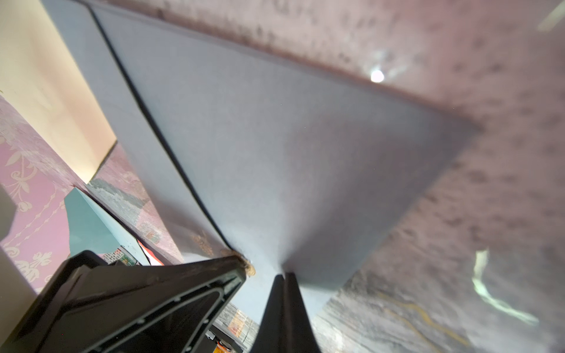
**Estimate the real-world distance between the point at (272, 169) and the point at (308, 208). Tell me briefly.**
Roughly 0.6 in in a straight line.

**What's the camera's distance to the point at (63, 273)? Tell me briefly.**
4.7 in.

**Is the point at (484, 299) set back farther from the camera than the point at (66, 71)?**
no

**Who's farther from the camera here, the point at (272, 169) or the point at (84, 240)? Tell me briefly.**
The point at (84, 240).

**Straight-line distance, the point at (178, 109) to the point at (66, 71)? Tell me briefly.**
Roughly 2.6 in in a straight line.

**Give the depth of the point at (178, 109) relative to the camera. Tell me briefly.**
About 2.4 in.

